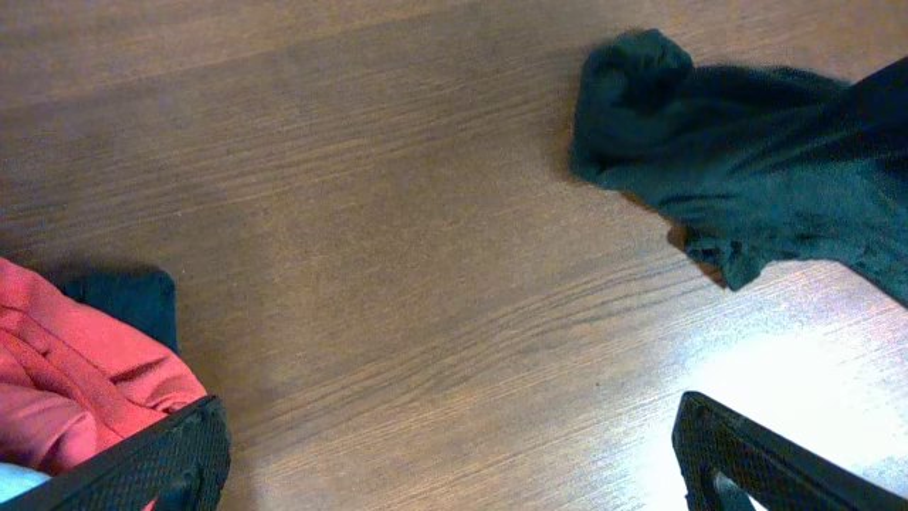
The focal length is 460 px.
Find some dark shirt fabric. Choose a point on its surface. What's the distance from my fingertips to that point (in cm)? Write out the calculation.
Where the fingertips would meet: pixel (450, 419), depth ≈ 9.5 cm
Dark shirt fabric: pixel (761, 151), depth ≈ 34.5 cm
Forward = object depth - fingertip depth = 34.5 - 9.5 = 25.0 cm
Right of the fingertips ≈ 23.2 cm
Down from the fingertips ≈ -11.3 cm
Straight-line distance = √(forward² + right² + down²) = √(25.0² + 23.2² + (-11.3)²) = 35.9 cm
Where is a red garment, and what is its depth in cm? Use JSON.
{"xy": [95, 382], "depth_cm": 23.9}
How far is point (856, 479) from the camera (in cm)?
6.1
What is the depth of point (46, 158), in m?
0.307
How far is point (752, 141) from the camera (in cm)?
34.5
